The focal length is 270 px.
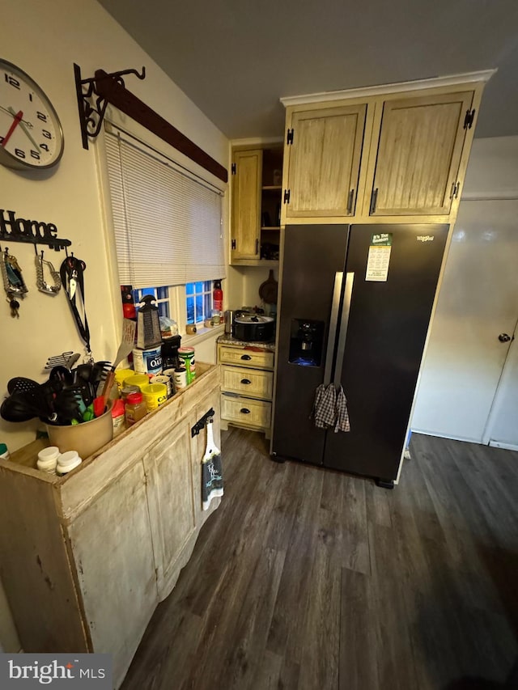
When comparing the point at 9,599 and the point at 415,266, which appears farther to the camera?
the point at 415,266

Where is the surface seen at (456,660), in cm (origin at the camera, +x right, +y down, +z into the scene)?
(80, 128, 109)

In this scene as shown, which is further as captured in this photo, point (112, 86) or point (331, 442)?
point (331, 442)

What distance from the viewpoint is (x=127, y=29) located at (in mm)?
1203

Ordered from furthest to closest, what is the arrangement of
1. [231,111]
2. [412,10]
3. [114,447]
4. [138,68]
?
[231,111], [138,68], [412,10], [114,447]

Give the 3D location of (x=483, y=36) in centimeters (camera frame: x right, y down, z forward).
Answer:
(100, -137, 120)

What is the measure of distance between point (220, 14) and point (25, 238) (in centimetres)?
122

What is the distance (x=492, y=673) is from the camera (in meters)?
1.06

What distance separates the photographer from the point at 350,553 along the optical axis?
4.93ft

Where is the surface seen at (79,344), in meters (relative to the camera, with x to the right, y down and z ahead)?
(-0.75, 0.00, 1.12)

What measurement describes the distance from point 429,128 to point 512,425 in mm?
2530

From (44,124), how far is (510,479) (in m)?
3.42

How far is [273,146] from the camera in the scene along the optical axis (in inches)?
87.5

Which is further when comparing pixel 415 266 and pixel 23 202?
pixel 415 266

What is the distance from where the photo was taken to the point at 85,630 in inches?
31.4

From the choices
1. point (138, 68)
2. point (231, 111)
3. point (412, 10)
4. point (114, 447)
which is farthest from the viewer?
point (231, 111)

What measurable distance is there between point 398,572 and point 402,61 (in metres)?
2.62

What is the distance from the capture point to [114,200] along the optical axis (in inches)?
48.9

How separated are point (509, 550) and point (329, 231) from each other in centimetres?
213

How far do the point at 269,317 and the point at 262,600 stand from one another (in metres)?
1.91

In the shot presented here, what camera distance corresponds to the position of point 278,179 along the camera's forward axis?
7.94 ft

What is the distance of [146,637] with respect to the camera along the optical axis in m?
1.14

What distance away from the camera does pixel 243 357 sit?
7.70 ft
